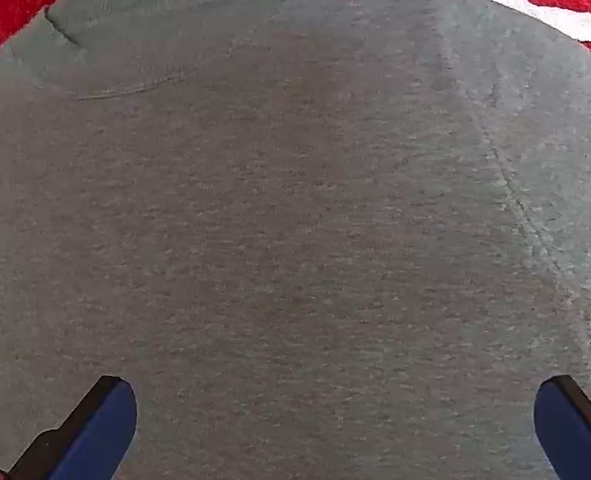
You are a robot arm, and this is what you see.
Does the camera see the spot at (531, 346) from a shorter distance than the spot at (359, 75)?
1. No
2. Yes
2.
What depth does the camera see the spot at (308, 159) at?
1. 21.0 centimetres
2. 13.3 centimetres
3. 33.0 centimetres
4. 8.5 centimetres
1.
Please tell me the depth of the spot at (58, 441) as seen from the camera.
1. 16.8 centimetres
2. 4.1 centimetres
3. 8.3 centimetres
3.
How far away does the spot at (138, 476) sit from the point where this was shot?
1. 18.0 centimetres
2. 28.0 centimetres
1.
